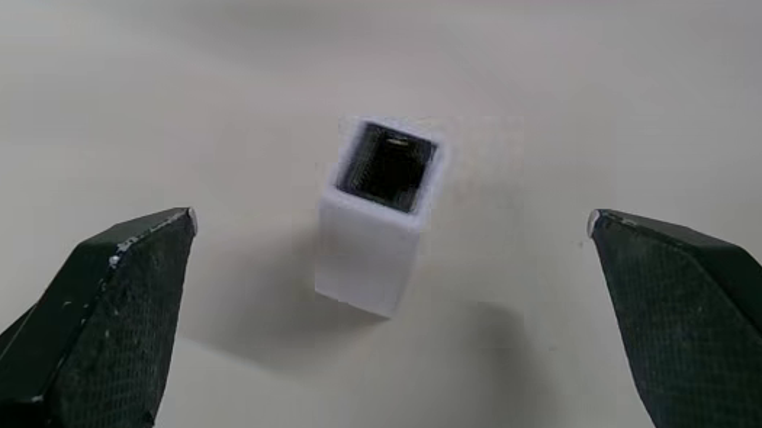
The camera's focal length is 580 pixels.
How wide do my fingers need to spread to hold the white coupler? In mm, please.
16mm.
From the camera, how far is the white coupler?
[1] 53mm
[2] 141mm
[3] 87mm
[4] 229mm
3
